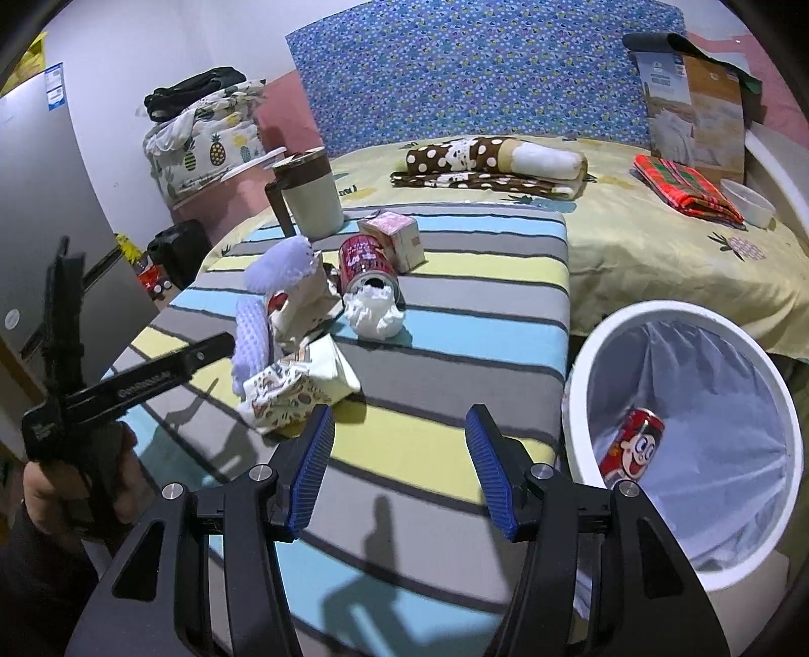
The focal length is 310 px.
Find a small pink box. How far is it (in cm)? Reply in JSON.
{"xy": [394, 237], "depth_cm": 30.1}
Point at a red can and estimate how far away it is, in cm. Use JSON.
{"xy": [632, 450], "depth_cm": 22.5}
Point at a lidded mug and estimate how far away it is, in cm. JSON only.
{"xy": [308, 197], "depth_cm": 41.2}
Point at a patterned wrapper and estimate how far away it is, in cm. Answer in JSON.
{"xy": [288, 388], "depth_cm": 18.6}
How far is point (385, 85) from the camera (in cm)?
110.9
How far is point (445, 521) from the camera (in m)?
0.145
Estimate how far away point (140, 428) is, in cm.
23.9
